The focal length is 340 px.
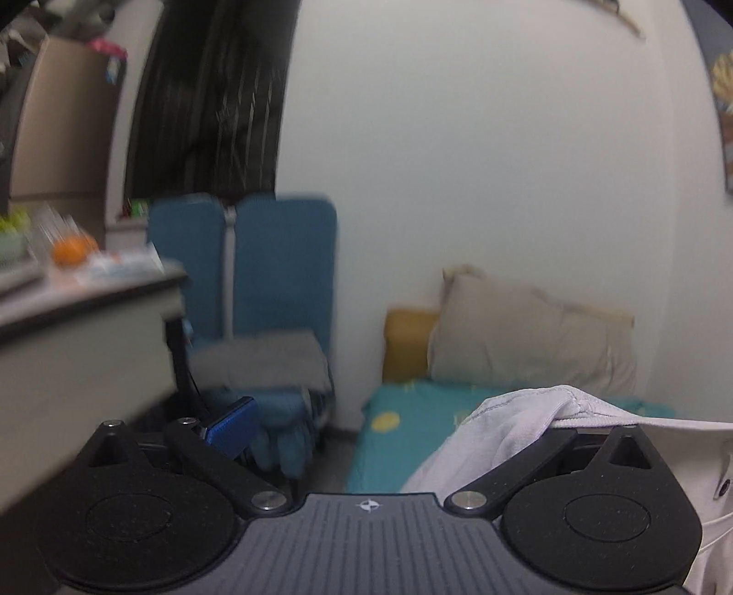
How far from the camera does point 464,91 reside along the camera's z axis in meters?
0.917

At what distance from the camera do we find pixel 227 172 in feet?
3.979

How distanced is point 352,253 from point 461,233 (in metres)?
0.362

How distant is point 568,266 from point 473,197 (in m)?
0.393

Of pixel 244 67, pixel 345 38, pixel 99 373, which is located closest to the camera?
pixel 99 373

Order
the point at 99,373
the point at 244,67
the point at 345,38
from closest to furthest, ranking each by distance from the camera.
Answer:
the point at 99,373 < the point at 345,38 < the point at 244,67

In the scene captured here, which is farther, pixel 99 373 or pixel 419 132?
pixel 419 132

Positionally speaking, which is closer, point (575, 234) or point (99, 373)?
point (99, 373)

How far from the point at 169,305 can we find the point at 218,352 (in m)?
0.525

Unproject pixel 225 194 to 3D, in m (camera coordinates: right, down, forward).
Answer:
(-0.577, -0.490, 1.224)

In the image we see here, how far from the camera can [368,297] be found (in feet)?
3.759

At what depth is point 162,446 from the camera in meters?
0.079

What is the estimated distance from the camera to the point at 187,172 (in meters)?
1.247

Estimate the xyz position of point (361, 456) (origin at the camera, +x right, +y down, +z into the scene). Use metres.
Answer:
(-0.016, 0.292, 0.672)

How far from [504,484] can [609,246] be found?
1.223 metres

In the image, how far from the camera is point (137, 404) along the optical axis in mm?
424

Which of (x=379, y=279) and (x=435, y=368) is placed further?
(x=379, y=279)

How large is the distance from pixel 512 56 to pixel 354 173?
2.377 feet

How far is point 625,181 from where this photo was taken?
0.880 metres

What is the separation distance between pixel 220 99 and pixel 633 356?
1.840 meters

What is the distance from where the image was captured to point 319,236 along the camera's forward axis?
1.102 meters

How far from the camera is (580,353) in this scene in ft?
2.764

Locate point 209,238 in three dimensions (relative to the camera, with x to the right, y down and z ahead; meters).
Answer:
(-0.589, -0.286, 1.140)
